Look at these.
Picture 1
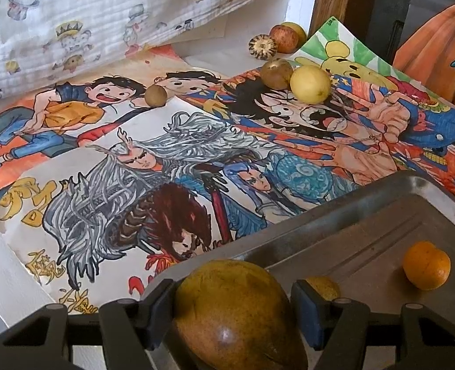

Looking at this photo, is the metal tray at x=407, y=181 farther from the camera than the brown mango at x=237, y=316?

Yep

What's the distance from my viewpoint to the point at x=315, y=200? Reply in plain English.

Roughly 273mm from the viewpoint.

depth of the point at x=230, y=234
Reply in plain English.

Looks like 226mm.

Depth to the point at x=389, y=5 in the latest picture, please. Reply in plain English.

Maybe 712mm.

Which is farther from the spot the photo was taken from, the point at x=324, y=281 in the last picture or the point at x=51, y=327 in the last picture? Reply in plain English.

It's the point at x=324, y=281 in the last picture.

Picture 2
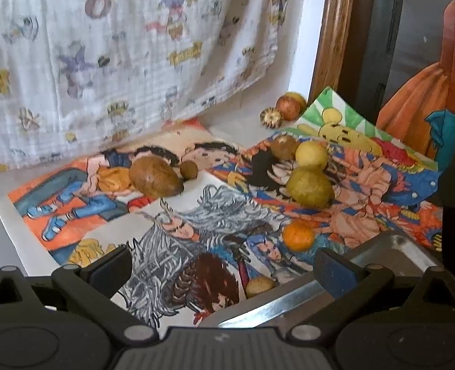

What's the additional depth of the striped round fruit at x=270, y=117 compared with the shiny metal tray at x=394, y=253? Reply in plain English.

It's 296mm deeper.

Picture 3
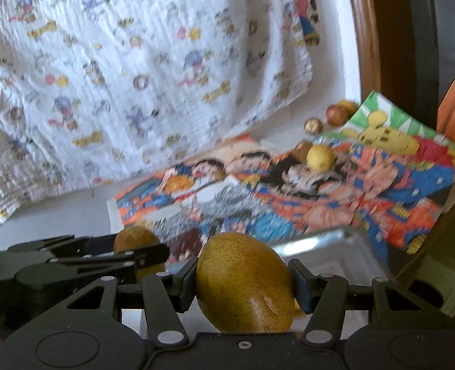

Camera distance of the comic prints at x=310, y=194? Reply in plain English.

430mm.

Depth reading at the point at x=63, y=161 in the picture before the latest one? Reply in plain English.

Estimated at 385mm.

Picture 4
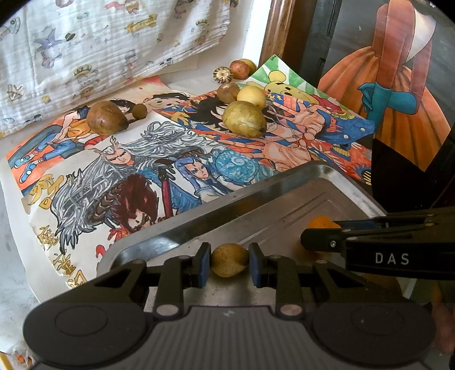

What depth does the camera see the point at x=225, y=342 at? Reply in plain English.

It's roughly 48mm from the lens.

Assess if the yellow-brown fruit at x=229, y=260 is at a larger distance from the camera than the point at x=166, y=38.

Nope

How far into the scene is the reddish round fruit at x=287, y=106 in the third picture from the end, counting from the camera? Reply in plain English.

Roughly 671mm from the viewpoint.

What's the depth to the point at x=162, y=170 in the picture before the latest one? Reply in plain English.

618mm or so.

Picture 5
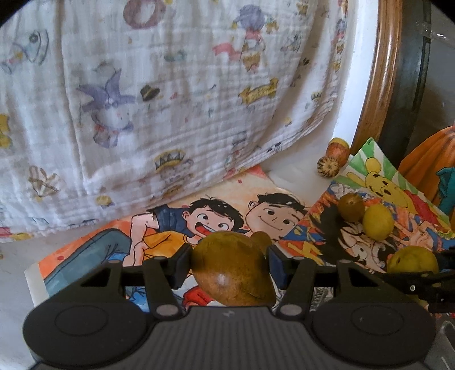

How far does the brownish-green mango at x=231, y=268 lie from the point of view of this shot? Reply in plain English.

Looks like 121mm.

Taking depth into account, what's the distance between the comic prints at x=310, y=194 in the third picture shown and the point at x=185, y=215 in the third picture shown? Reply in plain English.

Looks like 227mm.

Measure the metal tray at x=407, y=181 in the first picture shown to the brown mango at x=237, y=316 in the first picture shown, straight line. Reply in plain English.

Approximately 243mm.

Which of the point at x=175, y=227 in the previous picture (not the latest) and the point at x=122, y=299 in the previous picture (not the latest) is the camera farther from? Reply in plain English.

The point at x=175, y=227 in the previous picture (not the latest).

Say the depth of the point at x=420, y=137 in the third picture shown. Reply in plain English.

495mm from the camera.

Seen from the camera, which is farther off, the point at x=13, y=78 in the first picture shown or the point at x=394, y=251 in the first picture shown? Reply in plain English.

the point at x=13, y=78 in the first picture shown

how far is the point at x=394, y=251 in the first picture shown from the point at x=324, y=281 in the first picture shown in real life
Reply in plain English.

I'd say 94mm.

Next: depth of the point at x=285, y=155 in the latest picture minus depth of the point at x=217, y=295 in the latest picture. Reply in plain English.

About 317mm further away.

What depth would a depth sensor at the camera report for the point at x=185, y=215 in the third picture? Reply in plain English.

Looks like 453mm.

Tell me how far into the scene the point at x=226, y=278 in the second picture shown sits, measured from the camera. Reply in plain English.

Close to 261mm.

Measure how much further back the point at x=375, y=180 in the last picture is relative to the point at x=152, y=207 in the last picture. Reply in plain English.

Depth difference is 217mm.

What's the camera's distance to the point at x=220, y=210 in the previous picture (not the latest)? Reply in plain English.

Estimated at 188mm.

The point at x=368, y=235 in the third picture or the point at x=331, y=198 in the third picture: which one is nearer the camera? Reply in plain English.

Closer: the point at x=368, y=235 in the third picture

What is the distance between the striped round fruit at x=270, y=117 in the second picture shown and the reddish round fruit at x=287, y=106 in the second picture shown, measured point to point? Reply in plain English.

Around 97mm.

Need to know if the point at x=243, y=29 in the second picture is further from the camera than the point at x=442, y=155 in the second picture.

Nope

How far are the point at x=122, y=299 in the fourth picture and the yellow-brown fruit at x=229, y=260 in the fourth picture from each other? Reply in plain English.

roughly 87mm

